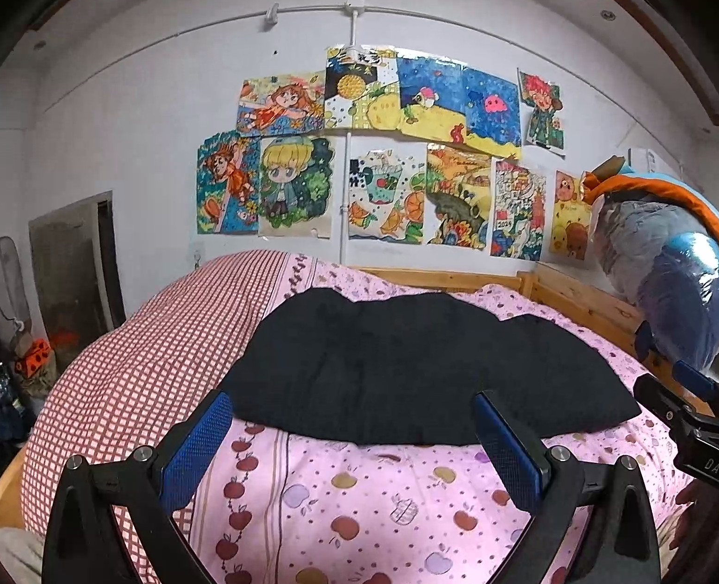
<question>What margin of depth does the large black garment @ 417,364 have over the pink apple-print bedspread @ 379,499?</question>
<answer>9.8cm</answer>
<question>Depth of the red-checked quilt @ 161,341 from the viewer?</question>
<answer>29.8cm</answer>
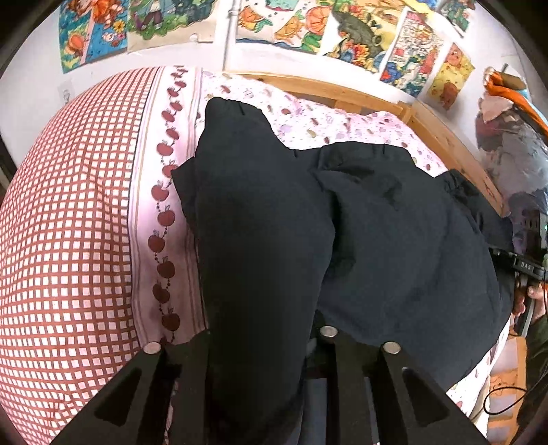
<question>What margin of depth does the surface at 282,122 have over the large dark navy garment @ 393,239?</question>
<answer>20.4cm</answer>
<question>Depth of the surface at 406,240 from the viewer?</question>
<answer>13.3cm</answer>
